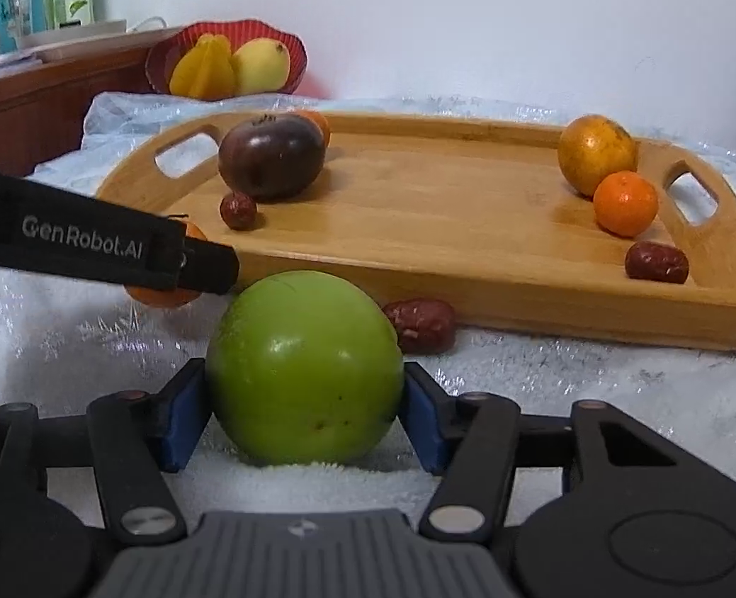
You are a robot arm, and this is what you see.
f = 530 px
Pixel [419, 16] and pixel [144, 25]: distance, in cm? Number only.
46.7
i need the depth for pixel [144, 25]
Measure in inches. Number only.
29.5
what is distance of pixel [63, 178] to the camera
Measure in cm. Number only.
40.8
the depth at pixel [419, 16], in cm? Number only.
67.0
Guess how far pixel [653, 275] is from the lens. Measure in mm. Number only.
207
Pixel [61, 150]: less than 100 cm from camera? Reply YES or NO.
YES.
